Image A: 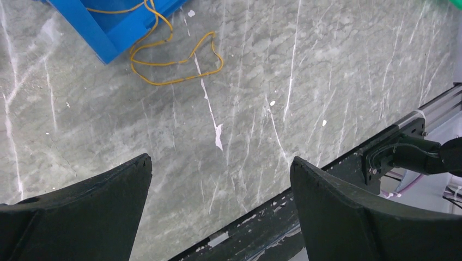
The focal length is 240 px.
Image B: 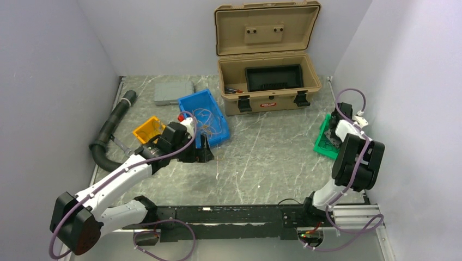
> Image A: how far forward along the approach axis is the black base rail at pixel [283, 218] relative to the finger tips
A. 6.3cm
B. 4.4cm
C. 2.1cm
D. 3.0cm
B. 4.4cm
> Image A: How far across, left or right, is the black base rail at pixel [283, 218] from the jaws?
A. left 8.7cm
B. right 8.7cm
B. right 8.7cm
